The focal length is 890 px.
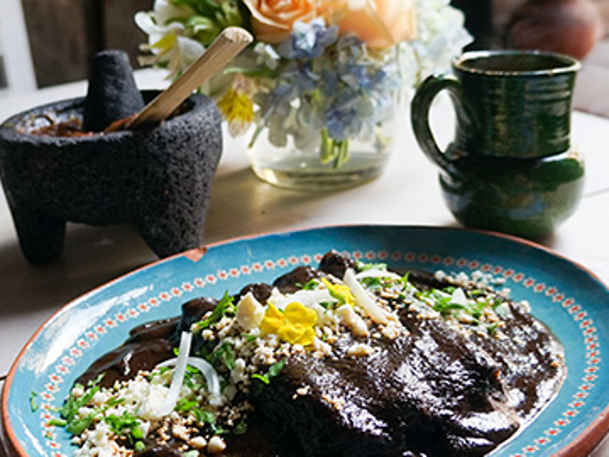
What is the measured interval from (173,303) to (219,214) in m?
0.23

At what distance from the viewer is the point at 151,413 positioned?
56 cm

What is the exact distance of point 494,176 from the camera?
0.81m

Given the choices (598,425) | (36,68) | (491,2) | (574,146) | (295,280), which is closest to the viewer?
(598,425)

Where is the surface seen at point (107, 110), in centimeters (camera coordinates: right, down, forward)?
(-19, -11, 82)

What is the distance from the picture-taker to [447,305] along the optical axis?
2.17 feet

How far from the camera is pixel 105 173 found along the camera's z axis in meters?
0.76

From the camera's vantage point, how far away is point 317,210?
933mm

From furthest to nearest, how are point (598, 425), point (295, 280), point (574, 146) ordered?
point (574, 146) → point (295, 280) → point (598, 425)

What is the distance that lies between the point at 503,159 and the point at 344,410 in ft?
1.22

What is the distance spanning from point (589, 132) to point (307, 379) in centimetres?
71

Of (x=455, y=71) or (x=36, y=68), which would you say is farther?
(x=36, y=68)

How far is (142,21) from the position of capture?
3.02 ft

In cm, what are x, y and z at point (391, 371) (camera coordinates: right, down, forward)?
(5, 9, 56)

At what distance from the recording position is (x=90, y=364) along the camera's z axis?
0.64m

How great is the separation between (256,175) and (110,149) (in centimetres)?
30

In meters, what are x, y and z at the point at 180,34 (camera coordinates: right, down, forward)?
(-0.13, -0.20, 0.90)

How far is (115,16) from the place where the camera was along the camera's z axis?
2.49 m

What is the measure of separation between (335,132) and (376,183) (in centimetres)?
12

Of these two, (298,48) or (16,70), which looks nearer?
(298,48)

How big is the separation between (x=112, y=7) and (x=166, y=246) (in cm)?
188

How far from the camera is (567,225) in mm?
879

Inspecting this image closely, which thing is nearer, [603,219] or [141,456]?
[141,456]
